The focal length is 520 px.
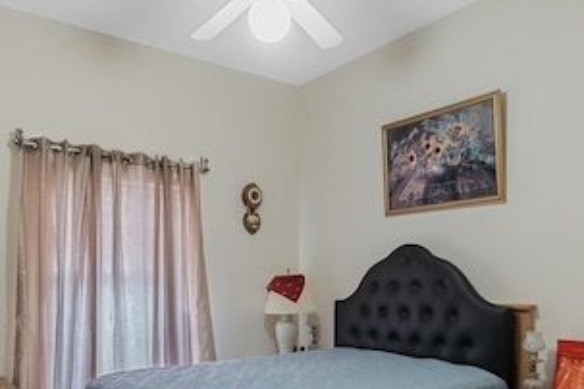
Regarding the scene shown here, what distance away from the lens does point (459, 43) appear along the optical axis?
349cm

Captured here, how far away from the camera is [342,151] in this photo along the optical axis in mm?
4324

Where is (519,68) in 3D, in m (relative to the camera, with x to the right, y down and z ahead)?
(1.30, -0.69, 3.13)

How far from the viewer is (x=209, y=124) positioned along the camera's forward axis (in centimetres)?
426

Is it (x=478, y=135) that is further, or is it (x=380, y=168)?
(x=380, y=168)

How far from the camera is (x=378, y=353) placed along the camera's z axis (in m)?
3.40

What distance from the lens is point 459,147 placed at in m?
3.38

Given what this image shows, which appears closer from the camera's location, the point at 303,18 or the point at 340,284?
the point at 303,18

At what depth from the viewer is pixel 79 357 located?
335 cm

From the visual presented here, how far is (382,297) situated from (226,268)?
1.30 meters

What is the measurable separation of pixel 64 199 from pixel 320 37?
194 centimetres

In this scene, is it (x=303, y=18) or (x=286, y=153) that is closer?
(x=303, y=18)

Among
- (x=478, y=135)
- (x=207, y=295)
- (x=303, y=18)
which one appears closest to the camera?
(x=303, y=18)

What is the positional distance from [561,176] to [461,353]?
44.8 inches

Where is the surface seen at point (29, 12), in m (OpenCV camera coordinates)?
(-1.67, -1.12, 3.55)

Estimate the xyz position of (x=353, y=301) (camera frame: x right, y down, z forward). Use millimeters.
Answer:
(462, 819, 3850)

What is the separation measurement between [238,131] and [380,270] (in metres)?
1.66

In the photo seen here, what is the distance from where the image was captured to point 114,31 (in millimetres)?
3808

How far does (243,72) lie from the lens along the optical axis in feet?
14.8

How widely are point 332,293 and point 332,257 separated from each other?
30cm

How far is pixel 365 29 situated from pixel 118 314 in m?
2.59

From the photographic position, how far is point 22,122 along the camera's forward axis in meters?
3.43

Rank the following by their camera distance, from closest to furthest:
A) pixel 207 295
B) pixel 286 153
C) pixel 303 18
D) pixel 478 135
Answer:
pixel 303 18, pixel 478 135, pixel 207 295, pixel 286 153
